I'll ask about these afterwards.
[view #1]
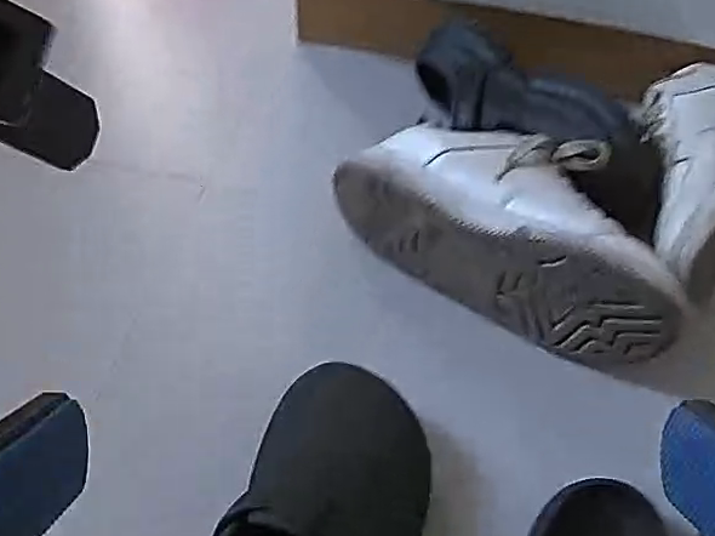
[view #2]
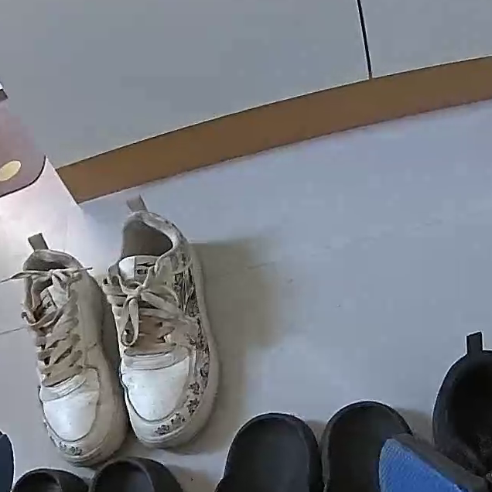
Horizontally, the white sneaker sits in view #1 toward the right.
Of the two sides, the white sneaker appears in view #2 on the left.
